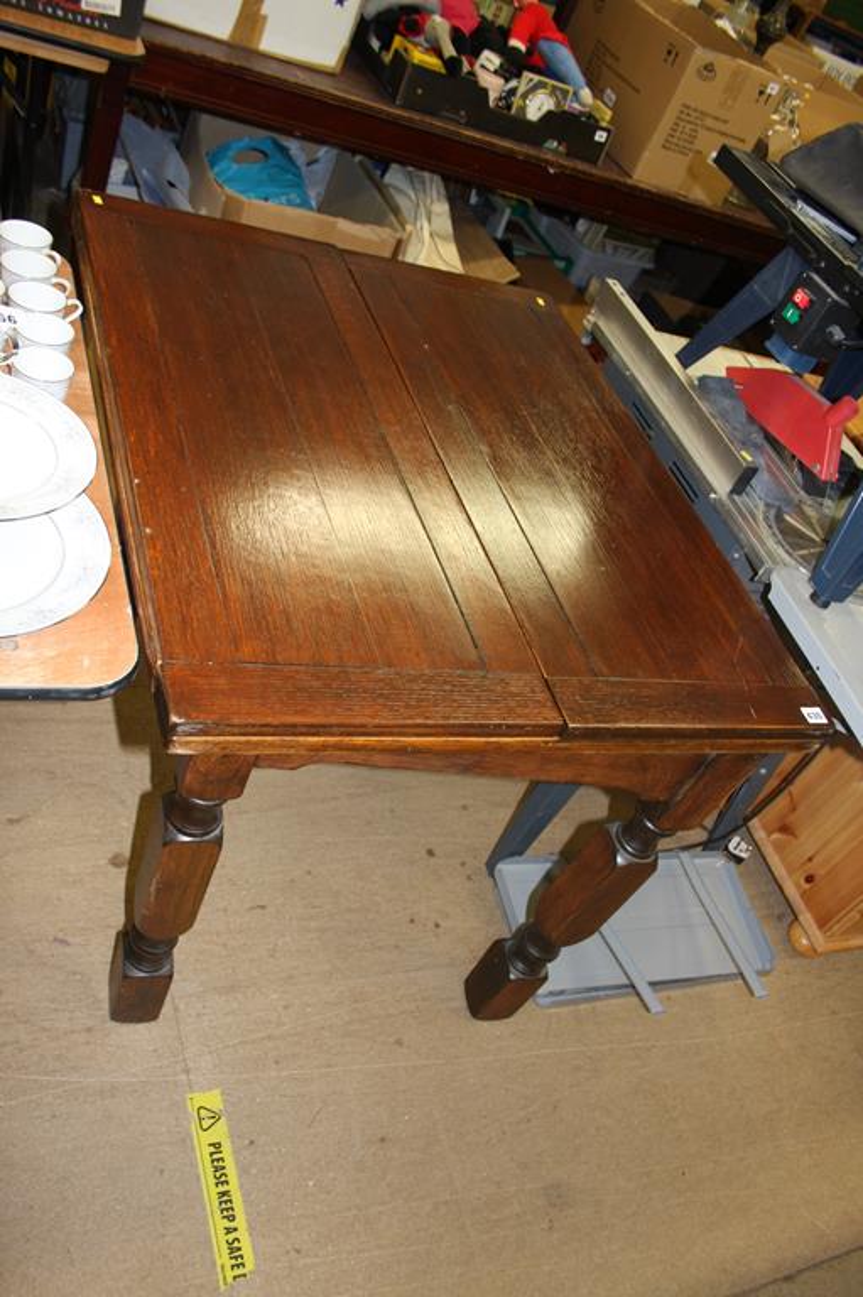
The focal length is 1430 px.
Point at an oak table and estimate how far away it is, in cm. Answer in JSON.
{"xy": [406, 564], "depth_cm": 182.2}
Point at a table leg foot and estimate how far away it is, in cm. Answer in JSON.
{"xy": [593, 890], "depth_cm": 210.8}
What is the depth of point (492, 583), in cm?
185.8
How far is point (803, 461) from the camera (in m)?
2.292
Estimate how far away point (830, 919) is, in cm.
275.0
